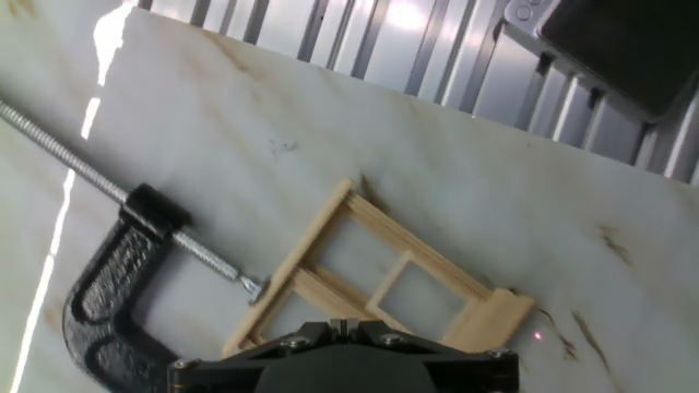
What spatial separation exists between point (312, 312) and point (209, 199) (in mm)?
109

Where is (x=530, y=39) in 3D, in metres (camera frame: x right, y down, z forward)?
(0.119, -0.103, 0.334)

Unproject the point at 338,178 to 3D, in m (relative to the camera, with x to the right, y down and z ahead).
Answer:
(-0.011, -0.010, 0.348)

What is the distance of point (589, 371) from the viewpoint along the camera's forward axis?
344 millimetres

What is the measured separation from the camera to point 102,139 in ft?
1.164

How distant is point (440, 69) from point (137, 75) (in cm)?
21.5

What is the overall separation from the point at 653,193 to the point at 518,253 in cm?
9.9

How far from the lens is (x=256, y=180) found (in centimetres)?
35.0

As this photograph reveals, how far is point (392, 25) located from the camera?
0.345 metres

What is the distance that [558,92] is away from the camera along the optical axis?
341 mm

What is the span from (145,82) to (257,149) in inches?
3.64

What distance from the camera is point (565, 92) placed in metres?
0.341

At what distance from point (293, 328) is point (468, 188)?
0.157 meters

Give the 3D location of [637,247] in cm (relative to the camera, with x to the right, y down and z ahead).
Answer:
(19.5, 3.8, 33.9)

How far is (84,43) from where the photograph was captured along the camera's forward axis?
35.3cm

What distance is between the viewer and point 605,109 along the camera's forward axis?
0.340 meters

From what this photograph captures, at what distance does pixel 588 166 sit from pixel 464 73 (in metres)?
0.106

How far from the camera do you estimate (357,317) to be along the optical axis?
1.102ft

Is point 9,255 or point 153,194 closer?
point 153,194
